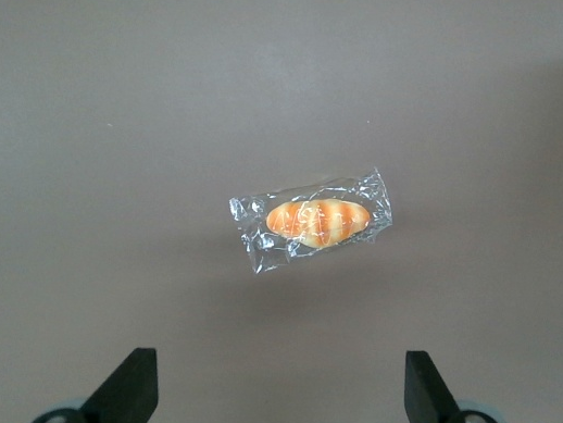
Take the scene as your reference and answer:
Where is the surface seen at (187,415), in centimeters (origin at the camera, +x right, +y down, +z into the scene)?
(-13.3, 29.1, 61.5)

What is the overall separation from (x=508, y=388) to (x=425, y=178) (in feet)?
1.089

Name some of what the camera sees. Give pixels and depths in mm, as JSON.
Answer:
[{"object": "wrapped roll", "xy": [314, 221], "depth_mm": 524}]

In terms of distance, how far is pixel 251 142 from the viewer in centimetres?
54.0

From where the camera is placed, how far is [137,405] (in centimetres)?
13.8

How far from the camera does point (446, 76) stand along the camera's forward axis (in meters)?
0.516

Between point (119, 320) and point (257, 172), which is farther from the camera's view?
point (119, 320)

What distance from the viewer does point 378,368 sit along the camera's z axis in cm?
59.2

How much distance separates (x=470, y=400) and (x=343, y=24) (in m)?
0.545

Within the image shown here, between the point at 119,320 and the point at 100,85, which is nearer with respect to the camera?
the point at 100,85

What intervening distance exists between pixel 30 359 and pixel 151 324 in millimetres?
175

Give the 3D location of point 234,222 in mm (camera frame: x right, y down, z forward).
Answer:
(-61, 14, 560)

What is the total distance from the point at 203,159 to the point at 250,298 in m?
0.196

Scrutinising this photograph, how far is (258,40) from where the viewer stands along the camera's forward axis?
517 mm

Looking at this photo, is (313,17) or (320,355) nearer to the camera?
(313,17)

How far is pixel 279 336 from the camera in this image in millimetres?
588

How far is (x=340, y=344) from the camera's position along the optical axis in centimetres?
58.7

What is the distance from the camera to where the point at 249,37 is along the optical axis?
20.34 inches
